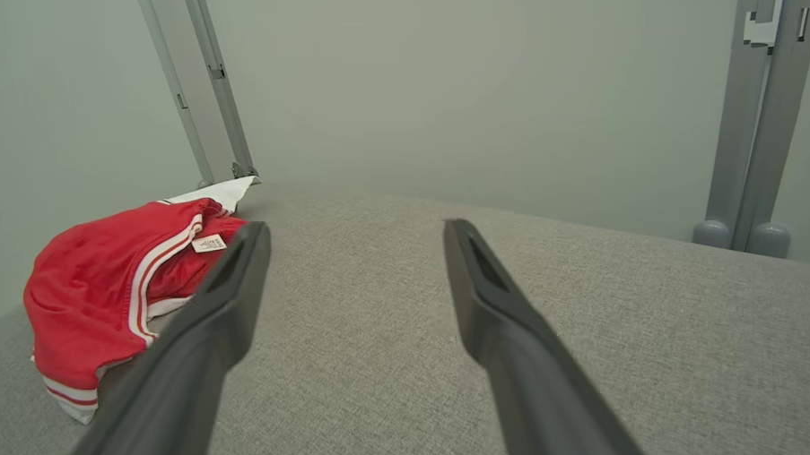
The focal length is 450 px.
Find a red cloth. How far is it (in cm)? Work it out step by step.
Location: (120, 263)
Endpoints: (38, 368), (173, 204)
Apparent span = √((173 - 38)² + (368 - 204)²) = 212 px
Actual span ≈ 15.7 cm
Depth = focal length · actual span / apparent span = 450 · 15.7 / 212 = 33.3 cm
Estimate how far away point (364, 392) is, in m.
0.255
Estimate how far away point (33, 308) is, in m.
0.306
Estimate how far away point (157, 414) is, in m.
0.063
